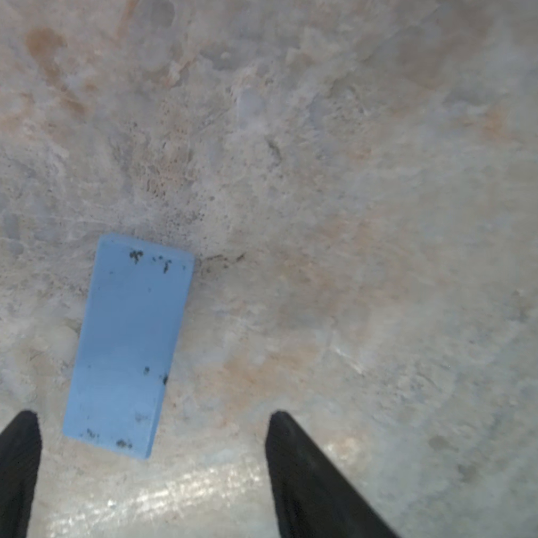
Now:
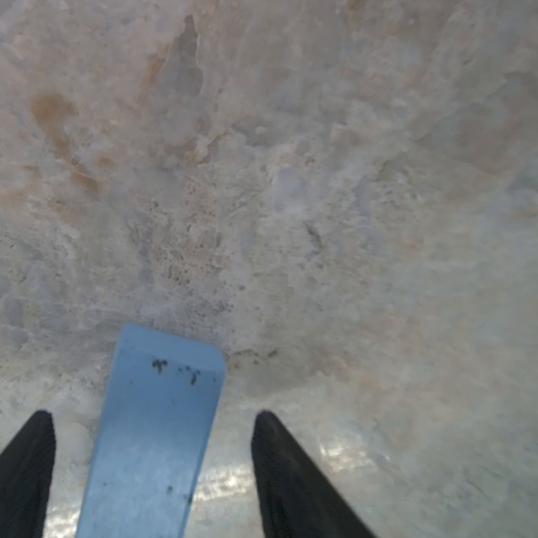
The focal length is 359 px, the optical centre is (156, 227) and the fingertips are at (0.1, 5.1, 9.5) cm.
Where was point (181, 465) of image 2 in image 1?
[156, 348]
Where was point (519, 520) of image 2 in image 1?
[466, 409]
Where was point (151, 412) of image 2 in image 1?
[128, 300]
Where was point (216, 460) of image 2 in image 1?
[190, 359]
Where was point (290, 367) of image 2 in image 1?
[256, 270]
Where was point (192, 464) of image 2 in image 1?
[165, 346]
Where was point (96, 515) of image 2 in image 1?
[81, 397]
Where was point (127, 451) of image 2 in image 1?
[108, 341]
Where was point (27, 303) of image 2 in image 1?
[23, 217]
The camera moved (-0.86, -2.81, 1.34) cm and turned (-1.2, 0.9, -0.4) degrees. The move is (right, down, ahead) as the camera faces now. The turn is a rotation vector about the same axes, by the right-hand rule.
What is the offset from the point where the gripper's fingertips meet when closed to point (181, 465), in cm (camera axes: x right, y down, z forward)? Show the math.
In image 1: (156, 348)
Lens distortion: small
Corrected for the turn = (156, 348) rotated by (1.2, -0.9, 0.4) degrees = (150, 340)
Parallax in y = 340 − 465 = -125 px
Pixels from centre = 340 − 227 = 113 px
Depth = (focal length × move down − pixels from centre × move ahead) ÷ parallax = (359 × (-2.81) − 113 × 1.34) ÷ (-125) = (-1008.79 − 151.42) ÷ (-125) = -1160.21 ÷ (-125) = 9.3 cm
Right of the camera ≈ 0.6 cm
Down from the camera ≈ 5.8 cm
Offset = (right, down, depth) − fingertips = (0.6, 5.8, 9.3) − (0.1, 5.1, 9.5) = (0.5, 0.7, -0.2) cm
Is that point where the fingertips would close? yes
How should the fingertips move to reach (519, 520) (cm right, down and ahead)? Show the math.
In image 1: (466, 409)
Lens distortion: small
Corrected for the turn = (466, 409) rotated by (1.2, -0.9, 0.4) degrees = (452, 399)
Parallax in y = 399 − 520 = -121 px
Pixels from centre = 399 − 227 = 172 px
Depth = (focal length × move down − pixels from centre × move ahead) ÷ parallax = (359 × (-2.81) − 172 × 1.34) ÷ (-121) = (-1008.79 − 230.48) ÷ (-121) = -1239.27 ÷ (-121) = 10.2 cm
Right of the camera ≈ 10.4 cm
Down from the camera ≈ 7.8 cm
Offset = (right, down, depth) − fingertips = (10.4, 7.8, 10.2) − (0.1, 5.1, 9.5) = (10.3, 2.7, 0.7) cm
Is that point where the fingertips would close? no
